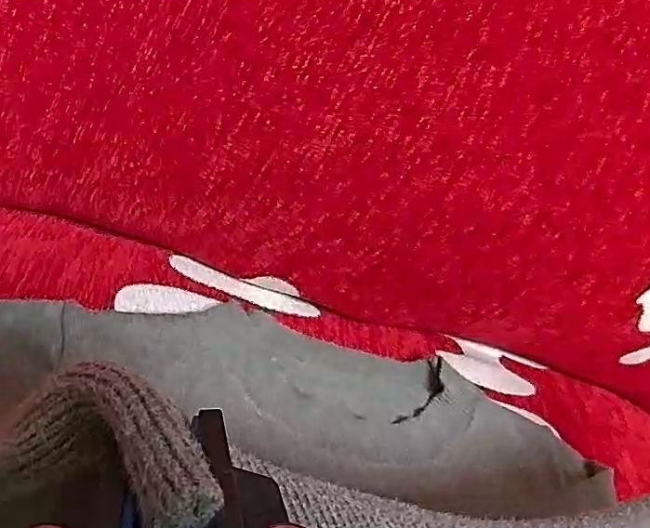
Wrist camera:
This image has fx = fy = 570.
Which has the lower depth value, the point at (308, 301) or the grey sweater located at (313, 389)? grey sweater located at (313, 389)
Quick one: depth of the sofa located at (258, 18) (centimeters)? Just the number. 24.5
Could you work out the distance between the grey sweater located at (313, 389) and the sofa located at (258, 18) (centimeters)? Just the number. 19.5
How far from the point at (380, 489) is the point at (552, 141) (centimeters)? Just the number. 21.0
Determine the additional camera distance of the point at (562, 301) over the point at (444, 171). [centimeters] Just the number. 7.5
